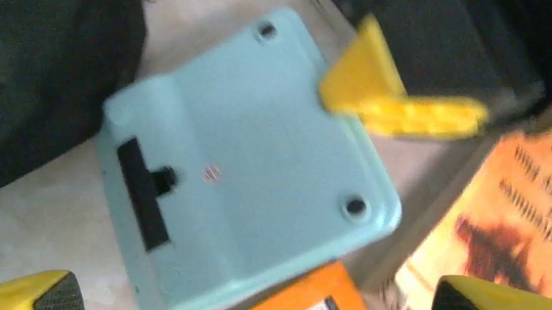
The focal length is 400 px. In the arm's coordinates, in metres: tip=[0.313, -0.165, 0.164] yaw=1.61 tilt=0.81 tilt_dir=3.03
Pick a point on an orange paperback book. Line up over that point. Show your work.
Orange paperback book: at (513, 230)
Where the gripper would land: (226, 291)
Offset right in the image ≈ 0.171 m
Offset up in the image ≈ 0.034 m
Image right, in the arm's axes = (cos(yaw), sin(yaw)) = (cos(1.61), sin(1.61)) = (-0.039, 0.999)
Image up, in the arm's axes = (-sin(yaw), cos(yaw)) = (-0.999, -0.039)
Move = offset right * image right + offset up * image up = 0.171 * (-0.039, 0.999) + 0.034 * (-0.999, -0.039) = (-0.041, 0.170) m
New position = tip + move = (0.313, -0.165) + (-0.041, 0.170) = (0.272, 0.005) m
Distance to move = sqrt((-0.041)^2 + 0.170^2) = 0.175 m
Lined up before moving (within 0.02 m)? 0.175 >= 0.02, so no
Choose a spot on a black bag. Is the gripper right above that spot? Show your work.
Black bag: at (38, 19)
Where the gripper would land: (226, 291)
Offset right in the image ≈ -0.086 m
Offset up in the image ≈ 0.108 m
Image right, in the arm's axes = (cos(yaw), sin(yaw)) = (cos(1.61), sin(1.61)) = (-0.039, 0.999)
Image up, in the arm's axes = (-sin(yaw), cos(yaw)) = (-0.999, -0.039)
Move = offset right * image right + offset up * image up = -0.086 * (-0.039, 0.999) + 0.108 * (-0.999, -0.039) = (-0.105, -0.090) m
New position = tip + move = (0.313, -0.165) + (-0.105, -0.090) = (0.208, -0.255) m
Distance to move = sqrt((-0.105)^2 + (-0.090)^2) = 0.138 m
Lined up (within 0.02 m)? 0.138 >= 0.02, so no
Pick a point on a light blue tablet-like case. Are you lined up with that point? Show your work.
Light blue tablet-like case: at (241, 186)
Where the gripper would land: (226, 291)
Offset right in the image ≈ 0.005 m
Offset up in the image ≈ 0.043 m
Image right, in the arm's axes = (cos(yaw), sin(yaw)) = (cos(1.61), sin(1.61)) = (-0.039, 0.999)
Image up, in the arm's axes = (-sin(yaw), cos(yaw)) = (-0.999, -0.039)
Move = offset right * image right + offset up * image up = 0.005 * (-0.039, 0.999) + 0.043 * (-0.999, -0.039) = (-0.043, 0.003) m
New position = tip + move = (0.313, -0.165) + (-0.043, 0.003) = (0.270, -0.162) m
Distance to move = sqrt((-0.043)^2 + 0.003^2) = 0.043 m
Lined up (within 0.02 m)? 0.043 >= 0.02, so no
